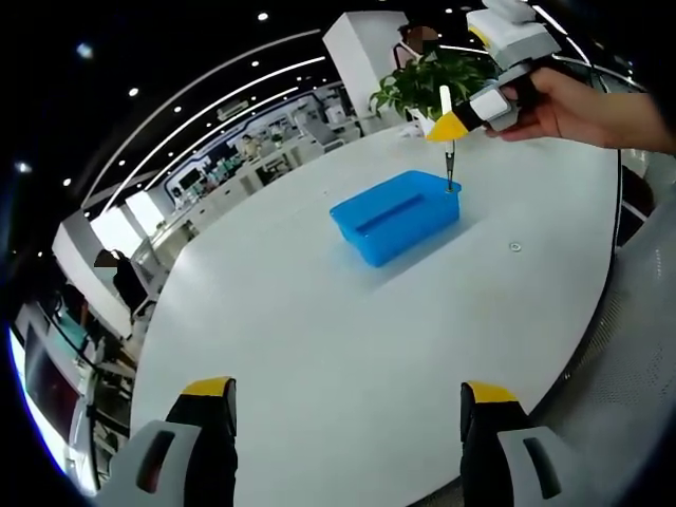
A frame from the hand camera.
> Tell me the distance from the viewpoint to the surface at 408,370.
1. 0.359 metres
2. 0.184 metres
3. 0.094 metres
2
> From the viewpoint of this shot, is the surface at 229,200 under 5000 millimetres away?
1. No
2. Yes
2
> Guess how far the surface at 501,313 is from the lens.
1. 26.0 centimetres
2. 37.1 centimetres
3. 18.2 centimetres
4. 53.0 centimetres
3
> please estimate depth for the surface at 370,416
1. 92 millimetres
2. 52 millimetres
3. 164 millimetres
3
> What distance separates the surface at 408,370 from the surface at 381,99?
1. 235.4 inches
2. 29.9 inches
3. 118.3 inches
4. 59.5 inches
2
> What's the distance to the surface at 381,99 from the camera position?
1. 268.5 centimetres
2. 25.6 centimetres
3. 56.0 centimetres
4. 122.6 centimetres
3
